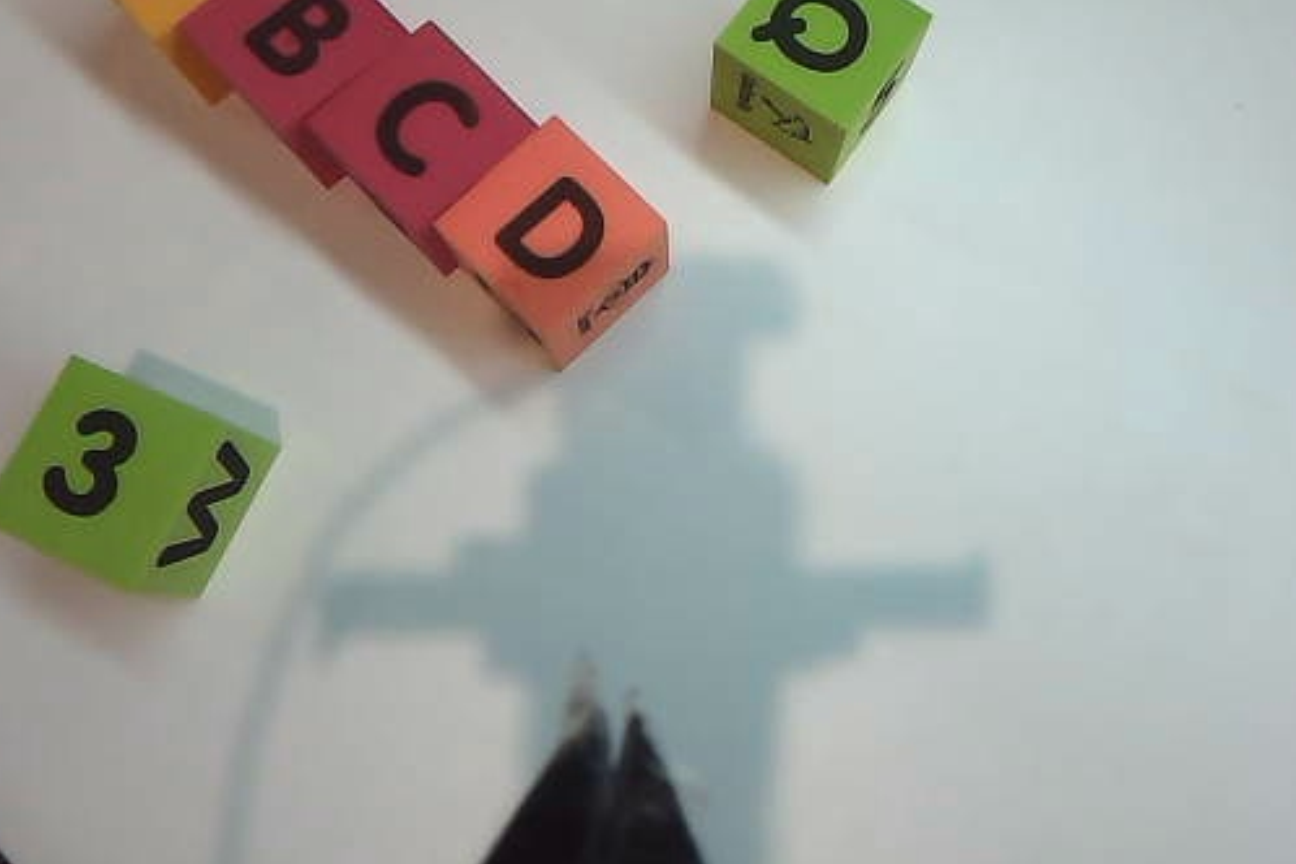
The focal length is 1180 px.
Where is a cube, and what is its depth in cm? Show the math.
Pixel: (821, 45)
Opposite edges: (741, 7), (884, 102)
Span in pixels = √((884 − 741)² + (102 − 7)²) = 172 px
Real span ≈ 5.5 cm
Distance = focal length × real span / span in pixels = 1180 × 5.5 / 172 = 37.7 cm
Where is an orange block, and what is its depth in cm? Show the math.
Pixel: (566, 245)
Opposite edges: (497, 298), (622, 180)
Span in pixels = √((622 − 497)² + (298 − 180)²) = 172 px
Real span ≈ 5.2 cm
Distance = focal length × real span / span in pixels = 1180 × 5.2 / 172 = 35.7 cm
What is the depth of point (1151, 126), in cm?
42.8
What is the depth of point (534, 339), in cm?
39.7
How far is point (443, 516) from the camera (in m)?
0.381
